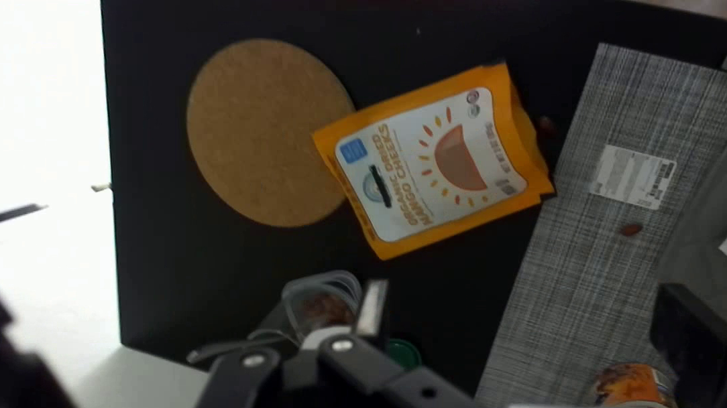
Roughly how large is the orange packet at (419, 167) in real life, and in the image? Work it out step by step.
True size ~ 18.4 cm
Edge pixels: (346, 195), (532, 125)
Size in the image = sqrt((532 - 346)**2 + (195 - 125)**2) = 199 px
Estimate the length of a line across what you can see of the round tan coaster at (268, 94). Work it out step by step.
True size ~ 17.7 cm
Edge pixels: (258, 221), (277, 41)
Size in the image = sqrt((277 - 258)**2 + (221 - 41)**2) = 181 px
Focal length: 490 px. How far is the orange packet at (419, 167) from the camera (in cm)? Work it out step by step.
Depth = focal length * true size / size in the image = 490 * 18.4 / 199 = 45.3 cm
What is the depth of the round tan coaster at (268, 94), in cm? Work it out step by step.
Depth = focal length * true size / size in the image = 490 * 17.7 / 181 = 47.9 cm
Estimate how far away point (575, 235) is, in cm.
45.3
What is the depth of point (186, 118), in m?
0.49
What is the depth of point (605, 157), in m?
0.42
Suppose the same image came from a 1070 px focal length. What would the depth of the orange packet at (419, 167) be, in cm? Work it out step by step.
Depth = focal length * true size / size in the image = 1070 * 18.4 / 199 = 98.9 cm
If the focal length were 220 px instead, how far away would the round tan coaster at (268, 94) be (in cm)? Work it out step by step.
Depth = focal length * true size / size in the image = 220 * 17.7 / 181 = 21.5 cm
